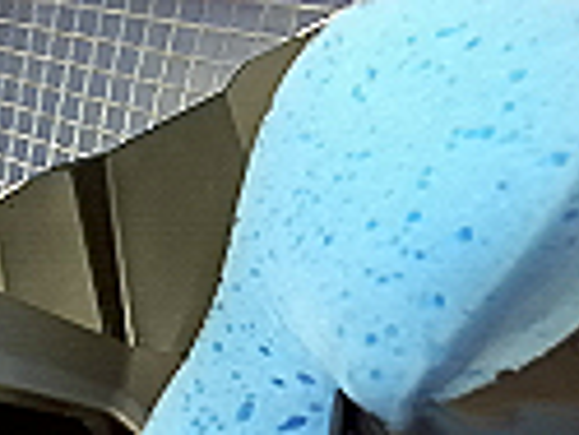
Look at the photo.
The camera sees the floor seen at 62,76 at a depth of 78cm.
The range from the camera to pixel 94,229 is 43cm.
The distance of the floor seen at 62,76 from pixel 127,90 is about 15cm.
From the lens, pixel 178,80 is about 70cm away.
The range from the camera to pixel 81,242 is 41cm.
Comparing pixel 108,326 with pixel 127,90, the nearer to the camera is pixel 108,326.
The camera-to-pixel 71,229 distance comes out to 42cm.
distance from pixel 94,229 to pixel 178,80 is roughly 37cm
